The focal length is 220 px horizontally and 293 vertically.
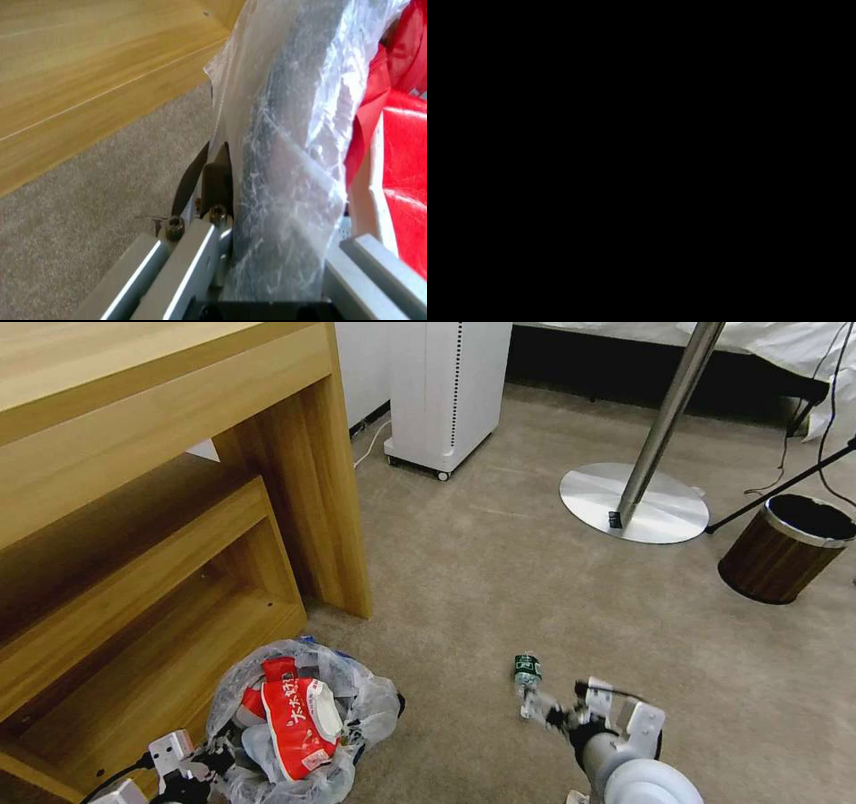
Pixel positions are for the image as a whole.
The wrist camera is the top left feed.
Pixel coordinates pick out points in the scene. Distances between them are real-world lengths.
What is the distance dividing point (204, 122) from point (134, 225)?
23.8cm

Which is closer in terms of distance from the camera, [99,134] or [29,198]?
[29,198]

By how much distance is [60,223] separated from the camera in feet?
1.070

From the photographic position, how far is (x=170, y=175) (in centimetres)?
42.5

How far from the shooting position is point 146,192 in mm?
393

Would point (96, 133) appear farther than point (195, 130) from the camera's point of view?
No

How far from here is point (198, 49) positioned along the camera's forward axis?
1.561 ft

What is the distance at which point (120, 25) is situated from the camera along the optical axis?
420 mm

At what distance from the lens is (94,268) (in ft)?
1.041

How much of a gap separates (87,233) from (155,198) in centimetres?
11.5

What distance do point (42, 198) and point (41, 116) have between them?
9.8 cm

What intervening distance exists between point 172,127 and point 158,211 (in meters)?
0.150

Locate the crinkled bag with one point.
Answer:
[289, 147]

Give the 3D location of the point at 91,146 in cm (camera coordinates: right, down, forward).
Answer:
(-21.7, -2.1, 39.0)

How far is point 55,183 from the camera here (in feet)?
1.131

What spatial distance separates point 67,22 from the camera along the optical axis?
375 millimetres

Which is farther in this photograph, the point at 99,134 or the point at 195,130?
the point at 195,130

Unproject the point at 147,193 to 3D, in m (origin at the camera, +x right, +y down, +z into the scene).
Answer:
(-0.115, 0.044, 0.393)
